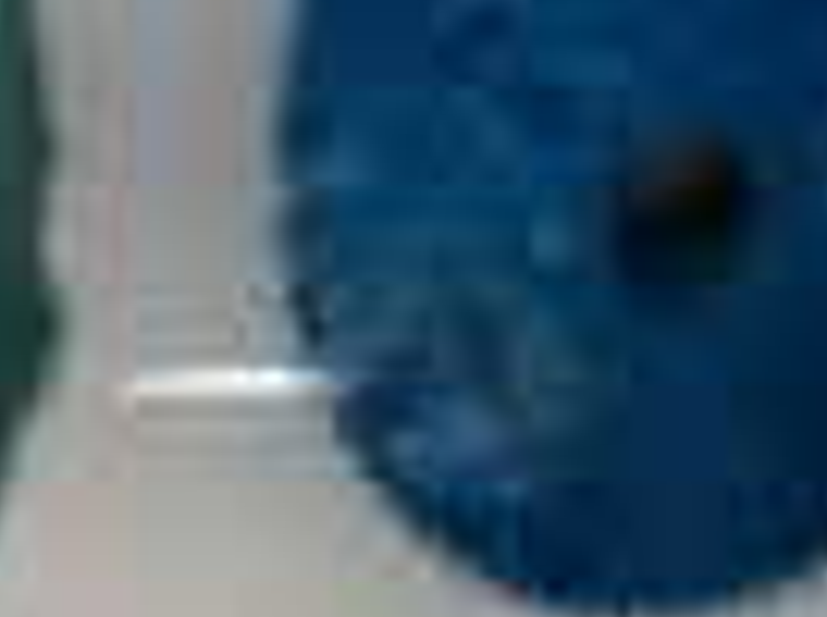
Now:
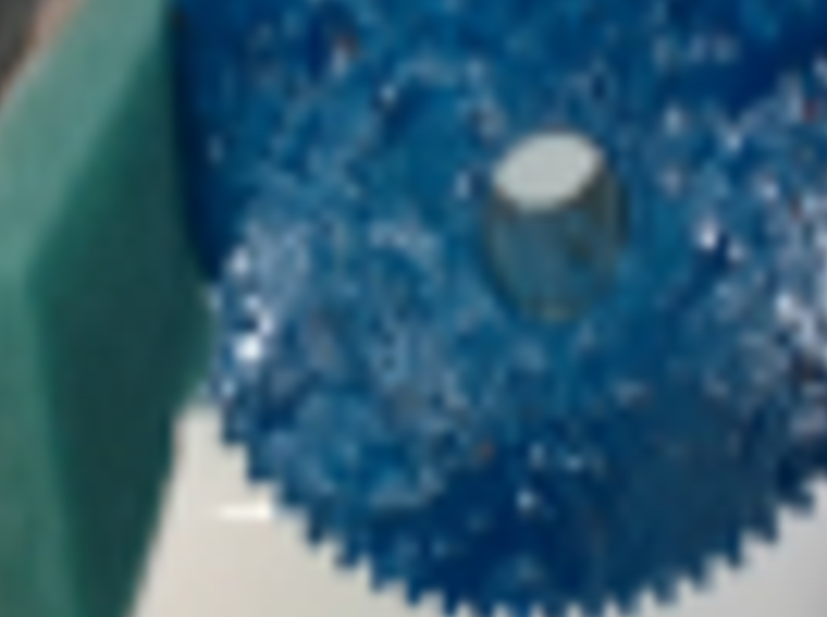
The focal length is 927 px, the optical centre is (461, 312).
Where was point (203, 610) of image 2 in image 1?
[78, 550]
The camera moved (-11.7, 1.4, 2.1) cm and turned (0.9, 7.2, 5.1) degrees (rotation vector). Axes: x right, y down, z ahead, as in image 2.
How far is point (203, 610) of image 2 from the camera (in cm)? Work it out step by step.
In image 1: (78, 550)
Lens distortion: too large to triangulate
Depth by eye ≈ 37.4 cm
